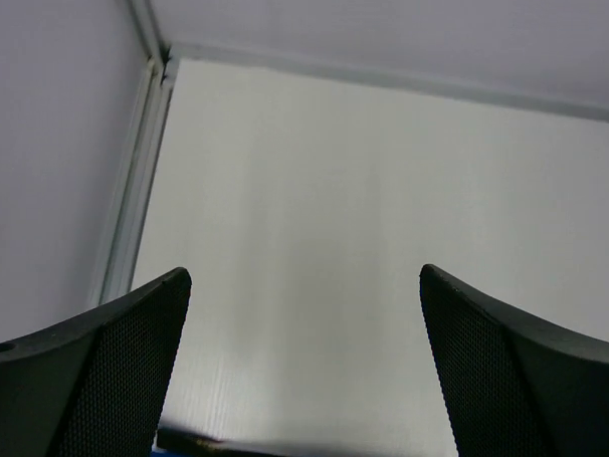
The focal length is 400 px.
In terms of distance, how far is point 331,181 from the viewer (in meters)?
0.499

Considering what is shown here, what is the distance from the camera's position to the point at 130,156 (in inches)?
18.68

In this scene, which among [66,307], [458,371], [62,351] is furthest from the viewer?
[66,307]

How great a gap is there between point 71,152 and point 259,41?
10.48 inches

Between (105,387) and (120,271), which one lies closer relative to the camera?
(105,387)

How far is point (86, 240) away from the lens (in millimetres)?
417

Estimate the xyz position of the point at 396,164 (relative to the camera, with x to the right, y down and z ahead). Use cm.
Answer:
(12.1, -8.5, 51.8)

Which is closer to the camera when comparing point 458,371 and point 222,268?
point 458,371

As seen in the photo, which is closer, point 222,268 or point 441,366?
point 441,366

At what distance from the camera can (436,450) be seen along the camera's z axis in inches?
16.66

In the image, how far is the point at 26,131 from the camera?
0.294m

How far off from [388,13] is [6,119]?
1.262 ft

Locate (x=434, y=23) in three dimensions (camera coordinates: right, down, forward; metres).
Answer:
(0.150, -0.237, 0.449)

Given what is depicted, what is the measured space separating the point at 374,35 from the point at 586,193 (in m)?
0.367

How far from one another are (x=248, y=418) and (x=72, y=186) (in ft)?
0.953

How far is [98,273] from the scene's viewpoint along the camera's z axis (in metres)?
0.430

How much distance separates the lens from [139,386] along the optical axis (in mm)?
105

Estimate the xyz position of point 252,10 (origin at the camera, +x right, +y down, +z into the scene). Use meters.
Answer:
(-0.060, -0.251, 0.448)

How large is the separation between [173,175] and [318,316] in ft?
0.791

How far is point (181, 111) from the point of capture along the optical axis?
0.502 meters

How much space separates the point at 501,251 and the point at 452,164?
13.1 centimetres

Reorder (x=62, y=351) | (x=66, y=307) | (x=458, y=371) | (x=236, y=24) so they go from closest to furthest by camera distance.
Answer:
(x=62, y=351) → (x=458, y=371) → (x=66, y=307) → (x=236, y=24)

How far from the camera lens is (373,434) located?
0.419 metres
